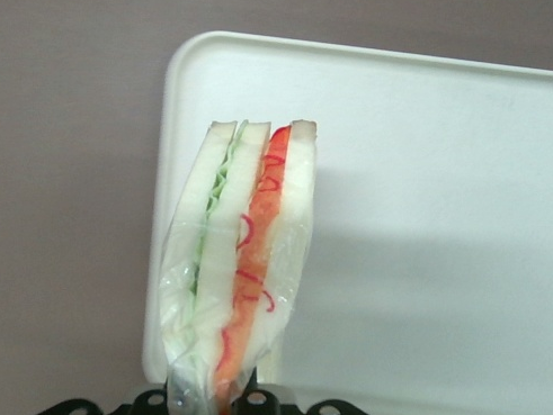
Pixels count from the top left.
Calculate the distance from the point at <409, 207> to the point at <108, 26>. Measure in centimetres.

24.4

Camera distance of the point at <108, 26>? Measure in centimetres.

29.7

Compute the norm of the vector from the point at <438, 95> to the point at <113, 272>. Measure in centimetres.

26.4

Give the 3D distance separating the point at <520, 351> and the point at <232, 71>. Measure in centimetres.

29.2

